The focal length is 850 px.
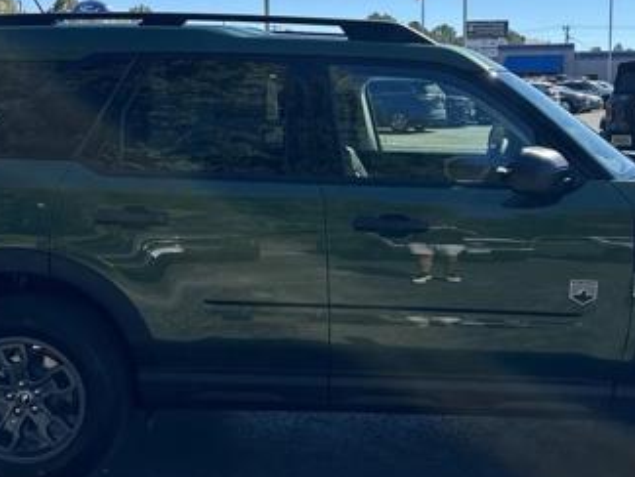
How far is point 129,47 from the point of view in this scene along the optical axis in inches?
142

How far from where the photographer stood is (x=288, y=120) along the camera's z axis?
3.50m

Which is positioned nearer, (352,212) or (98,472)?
(352,212)

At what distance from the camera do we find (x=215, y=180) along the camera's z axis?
11.4 ft

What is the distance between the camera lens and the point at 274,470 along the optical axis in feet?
12.7

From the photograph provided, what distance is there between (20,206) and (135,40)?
2.69 ft

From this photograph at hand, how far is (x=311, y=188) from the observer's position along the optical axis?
341cm

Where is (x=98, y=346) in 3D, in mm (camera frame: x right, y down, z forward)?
(-889, 440, 3661)

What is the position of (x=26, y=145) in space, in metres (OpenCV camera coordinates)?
(-1.19, -0.39, 3.65)

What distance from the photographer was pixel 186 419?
14.8 feet

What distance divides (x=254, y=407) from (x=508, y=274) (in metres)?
1.22

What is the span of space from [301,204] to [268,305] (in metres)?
0.43

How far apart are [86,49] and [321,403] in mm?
1759

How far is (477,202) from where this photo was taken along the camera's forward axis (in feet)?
10.7

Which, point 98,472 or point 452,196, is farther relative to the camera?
point 98,472

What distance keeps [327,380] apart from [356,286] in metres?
0.42

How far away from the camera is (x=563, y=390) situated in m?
3.37

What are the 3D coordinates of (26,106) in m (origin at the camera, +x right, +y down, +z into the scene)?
(-1.20, -0.55, 3.67)

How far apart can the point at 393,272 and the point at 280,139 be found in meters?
0.71

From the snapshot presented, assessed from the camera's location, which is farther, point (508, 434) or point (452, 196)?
point (508, 434)

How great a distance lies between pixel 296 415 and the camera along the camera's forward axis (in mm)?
4490
